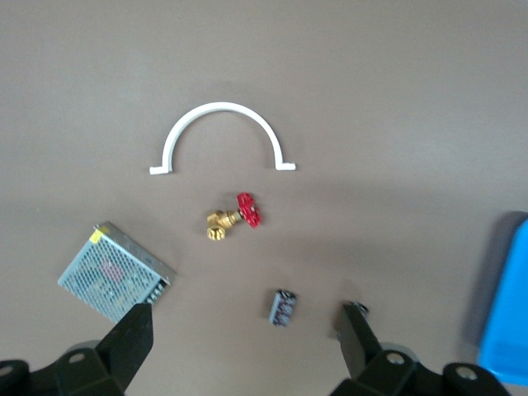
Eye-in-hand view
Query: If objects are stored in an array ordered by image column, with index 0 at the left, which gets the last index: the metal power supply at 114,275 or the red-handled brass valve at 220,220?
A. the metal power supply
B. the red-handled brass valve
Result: B
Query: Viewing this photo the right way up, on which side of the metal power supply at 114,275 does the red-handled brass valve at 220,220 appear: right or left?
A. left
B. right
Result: B
